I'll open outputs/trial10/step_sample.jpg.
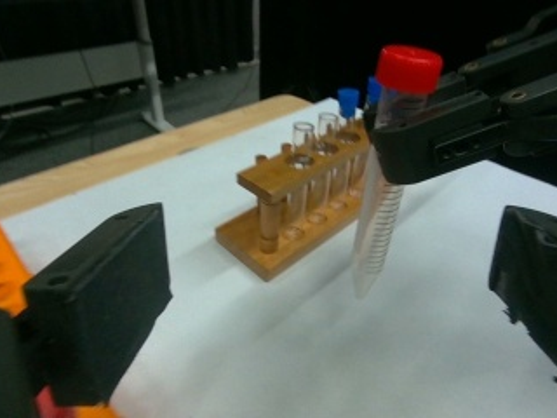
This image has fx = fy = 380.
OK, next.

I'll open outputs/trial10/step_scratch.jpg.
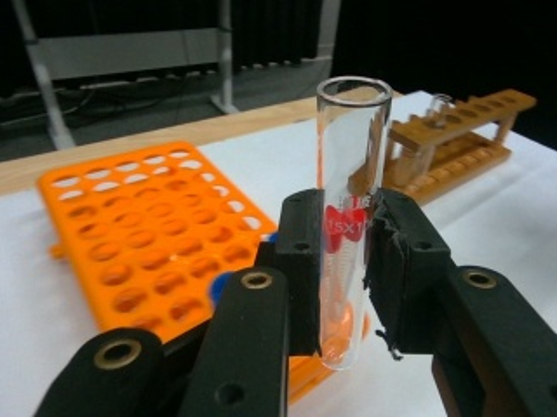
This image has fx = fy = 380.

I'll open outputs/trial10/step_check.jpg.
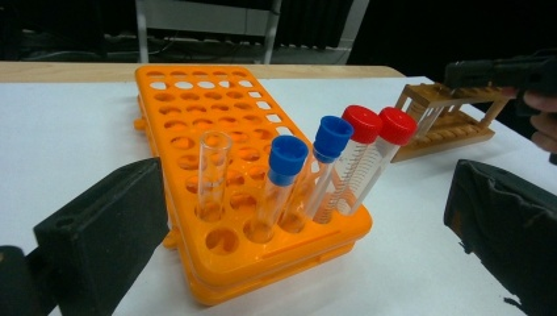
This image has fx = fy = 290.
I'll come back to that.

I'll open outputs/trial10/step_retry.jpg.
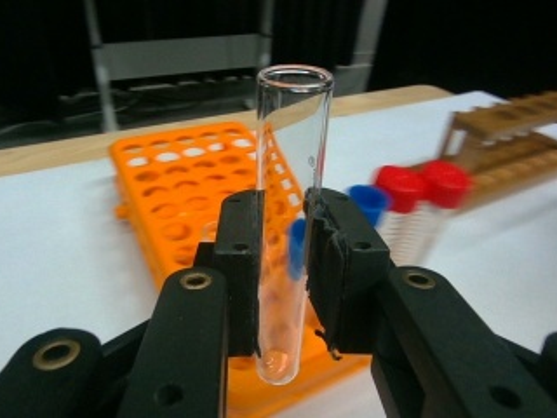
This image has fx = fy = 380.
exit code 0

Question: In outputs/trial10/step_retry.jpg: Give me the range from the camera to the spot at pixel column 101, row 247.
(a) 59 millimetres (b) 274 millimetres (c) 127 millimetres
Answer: b

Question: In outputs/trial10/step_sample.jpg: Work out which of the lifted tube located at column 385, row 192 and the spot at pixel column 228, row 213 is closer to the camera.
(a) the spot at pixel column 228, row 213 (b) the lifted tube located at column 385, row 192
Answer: b

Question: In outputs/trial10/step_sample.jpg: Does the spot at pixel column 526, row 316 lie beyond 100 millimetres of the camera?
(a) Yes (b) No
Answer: b

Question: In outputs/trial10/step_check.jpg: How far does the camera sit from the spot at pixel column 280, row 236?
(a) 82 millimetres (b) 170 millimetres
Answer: b

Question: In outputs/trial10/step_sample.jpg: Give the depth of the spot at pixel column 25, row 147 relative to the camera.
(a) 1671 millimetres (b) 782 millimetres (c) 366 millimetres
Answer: a

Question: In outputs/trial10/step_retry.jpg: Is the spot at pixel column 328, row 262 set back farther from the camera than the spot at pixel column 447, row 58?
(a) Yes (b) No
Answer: b

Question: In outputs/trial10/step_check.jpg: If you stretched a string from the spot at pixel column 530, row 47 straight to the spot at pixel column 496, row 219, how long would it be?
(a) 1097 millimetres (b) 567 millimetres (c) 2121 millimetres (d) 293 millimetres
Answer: a

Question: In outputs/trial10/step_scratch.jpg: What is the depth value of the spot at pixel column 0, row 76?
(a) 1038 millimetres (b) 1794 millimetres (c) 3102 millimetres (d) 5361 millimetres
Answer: b

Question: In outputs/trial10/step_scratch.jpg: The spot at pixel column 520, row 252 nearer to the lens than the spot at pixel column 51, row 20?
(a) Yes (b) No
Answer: a

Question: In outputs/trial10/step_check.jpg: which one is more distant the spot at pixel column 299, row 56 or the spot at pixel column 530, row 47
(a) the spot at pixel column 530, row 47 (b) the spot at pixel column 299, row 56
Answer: b

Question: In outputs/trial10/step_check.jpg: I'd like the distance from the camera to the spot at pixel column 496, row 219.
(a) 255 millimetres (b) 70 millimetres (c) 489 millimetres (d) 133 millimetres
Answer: b

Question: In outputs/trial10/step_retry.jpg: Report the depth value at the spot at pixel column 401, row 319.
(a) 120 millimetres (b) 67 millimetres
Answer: b

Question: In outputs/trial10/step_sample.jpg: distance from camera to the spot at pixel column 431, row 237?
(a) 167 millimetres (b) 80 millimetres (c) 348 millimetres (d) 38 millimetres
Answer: c

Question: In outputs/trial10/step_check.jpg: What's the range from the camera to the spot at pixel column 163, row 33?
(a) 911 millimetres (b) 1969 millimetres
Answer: b

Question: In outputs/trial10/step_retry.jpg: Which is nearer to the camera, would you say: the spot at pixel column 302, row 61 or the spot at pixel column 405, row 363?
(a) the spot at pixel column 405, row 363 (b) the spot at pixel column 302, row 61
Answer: a

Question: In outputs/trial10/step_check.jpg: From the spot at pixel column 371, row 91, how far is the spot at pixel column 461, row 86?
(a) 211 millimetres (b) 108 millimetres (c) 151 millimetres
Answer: a

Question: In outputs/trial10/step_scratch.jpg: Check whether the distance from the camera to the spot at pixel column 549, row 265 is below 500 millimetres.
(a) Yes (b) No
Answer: a

